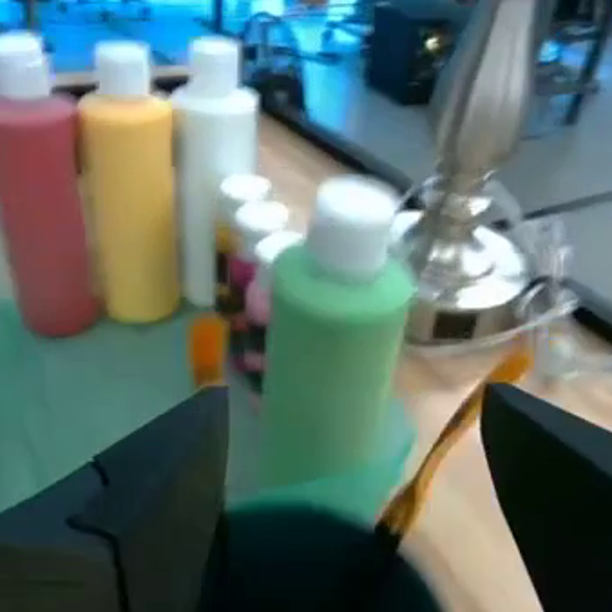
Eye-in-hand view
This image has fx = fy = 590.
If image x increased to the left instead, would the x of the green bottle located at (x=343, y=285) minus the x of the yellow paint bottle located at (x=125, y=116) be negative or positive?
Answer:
negative
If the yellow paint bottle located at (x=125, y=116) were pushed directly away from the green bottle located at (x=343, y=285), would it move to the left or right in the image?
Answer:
left
